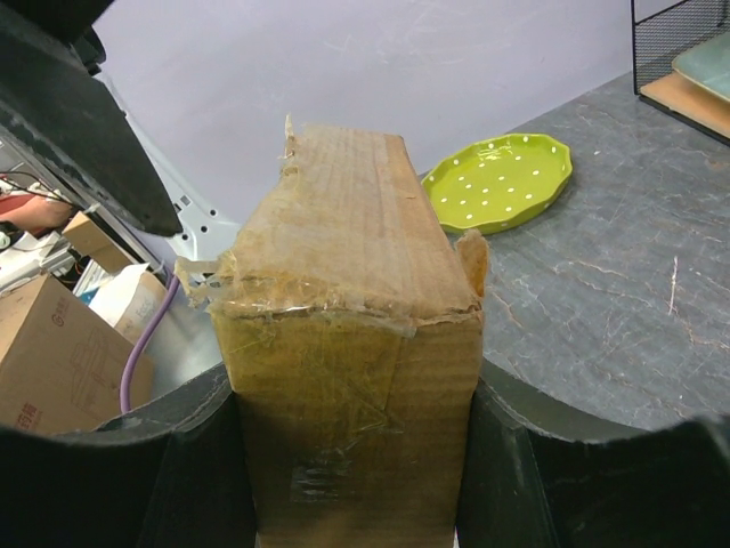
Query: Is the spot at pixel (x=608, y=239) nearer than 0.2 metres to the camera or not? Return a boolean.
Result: false
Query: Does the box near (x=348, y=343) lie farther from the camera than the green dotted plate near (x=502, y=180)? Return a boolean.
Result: false
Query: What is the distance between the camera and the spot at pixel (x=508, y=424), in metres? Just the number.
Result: 0.070
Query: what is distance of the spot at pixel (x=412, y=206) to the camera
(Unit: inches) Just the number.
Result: 5.1
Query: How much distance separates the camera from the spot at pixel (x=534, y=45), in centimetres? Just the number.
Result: 67.3
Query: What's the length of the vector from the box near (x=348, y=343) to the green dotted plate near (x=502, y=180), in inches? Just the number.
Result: 21.2
